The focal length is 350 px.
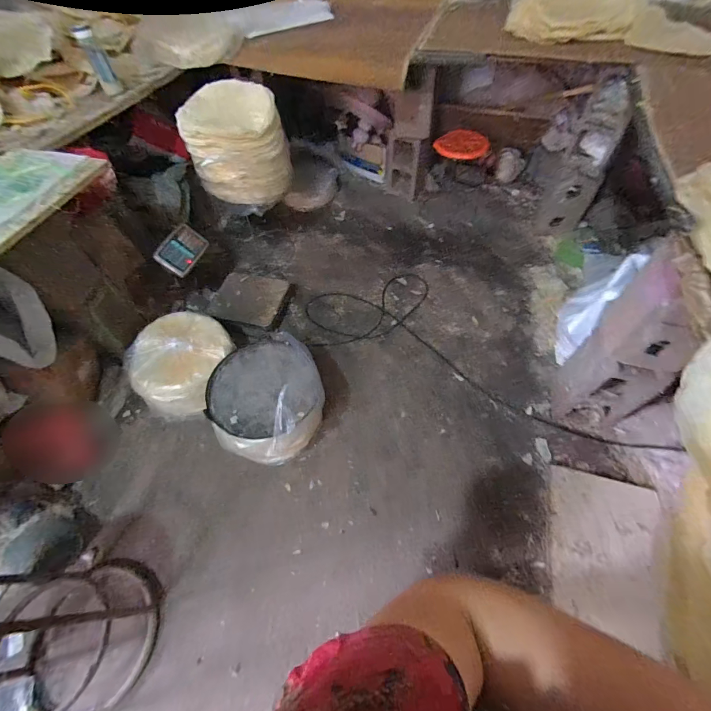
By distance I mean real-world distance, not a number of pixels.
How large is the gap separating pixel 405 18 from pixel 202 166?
127.2 cm

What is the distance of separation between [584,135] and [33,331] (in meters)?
2.333

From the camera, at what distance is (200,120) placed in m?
1.311

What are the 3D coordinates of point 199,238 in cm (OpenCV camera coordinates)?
(-70.6, -53.0, 156.5)

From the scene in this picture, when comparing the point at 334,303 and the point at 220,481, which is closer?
the point at 220,481

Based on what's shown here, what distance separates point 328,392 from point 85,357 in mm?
942

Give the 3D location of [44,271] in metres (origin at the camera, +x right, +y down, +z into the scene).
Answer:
(-1.031, -0.279, 1.143)

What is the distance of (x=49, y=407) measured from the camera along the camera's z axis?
1254 mm

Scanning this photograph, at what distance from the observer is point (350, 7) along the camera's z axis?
164.5 centimetres

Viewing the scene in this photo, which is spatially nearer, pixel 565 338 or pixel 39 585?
pixel 39 585

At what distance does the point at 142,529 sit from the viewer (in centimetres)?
123.2

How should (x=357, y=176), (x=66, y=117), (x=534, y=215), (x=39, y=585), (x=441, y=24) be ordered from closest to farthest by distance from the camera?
(x=39, y=585) → (x=66, y=117) → (x=441, y=24) → (x=534, y=215) → (x=357, y=176)

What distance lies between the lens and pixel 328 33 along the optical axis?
1708 millimetres

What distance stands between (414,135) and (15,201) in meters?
1.713

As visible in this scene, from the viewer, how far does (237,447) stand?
1165mm

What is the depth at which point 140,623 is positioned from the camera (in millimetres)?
1041

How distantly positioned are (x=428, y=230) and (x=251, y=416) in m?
1.463

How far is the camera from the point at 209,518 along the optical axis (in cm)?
123.8

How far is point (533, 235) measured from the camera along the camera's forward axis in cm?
190.9

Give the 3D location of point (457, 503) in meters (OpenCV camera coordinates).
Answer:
(0.363, 0.524, 1.244)

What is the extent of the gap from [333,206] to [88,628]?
217.6cm

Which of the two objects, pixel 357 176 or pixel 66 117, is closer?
pixel 66 117

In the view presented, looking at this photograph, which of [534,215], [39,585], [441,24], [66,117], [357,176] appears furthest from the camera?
[357,176]
